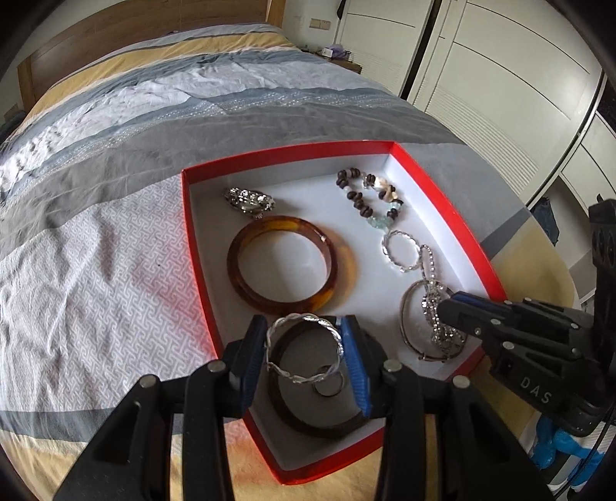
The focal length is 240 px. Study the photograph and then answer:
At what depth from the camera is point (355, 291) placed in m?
0.163

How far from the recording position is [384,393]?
0.069 m

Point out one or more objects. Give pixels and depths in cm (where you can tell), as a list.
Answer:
- red box (477, 250): 16.1 cm
- amber bangle (289, 264)
- twisted silver bangle (304, 346)
- red-rimmed white tray (443, 216): 18.8 cm
- dark beaded bracelet (369, 196)
- dark bangle (308, 420)

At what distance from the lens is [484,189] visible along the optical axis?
286mm

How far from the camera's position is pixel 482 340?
0.344ft

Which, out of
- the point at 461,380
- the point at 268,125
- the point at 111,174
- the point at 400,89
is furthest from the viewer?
the point at 400,89

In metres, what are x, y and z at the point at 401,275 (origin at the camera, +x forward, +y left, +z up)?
(0.177, -0.077, -0.013)

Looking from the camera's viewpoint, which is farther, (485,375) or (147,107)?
(147,107)

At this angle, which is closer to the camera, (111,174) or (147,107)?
(111,174)

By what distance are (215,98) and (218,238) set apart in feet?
1.060

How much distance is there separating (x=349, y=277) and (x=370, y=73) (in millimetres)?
1663

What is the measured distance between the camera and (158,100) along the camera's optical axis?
32.4 centimetres

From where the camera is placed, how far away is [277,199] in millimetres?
192

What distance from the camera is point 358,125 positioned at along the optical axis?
0.982ft

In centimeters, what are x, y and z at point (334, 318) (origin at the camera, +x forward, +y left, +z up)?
(14.9, -1.9, -3.8)

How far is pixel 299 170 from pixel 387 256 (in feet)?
0.345

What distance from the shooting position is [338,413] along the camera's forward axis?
4.71 inches

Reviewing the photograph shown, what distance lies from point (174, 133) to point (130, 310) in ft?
0.765
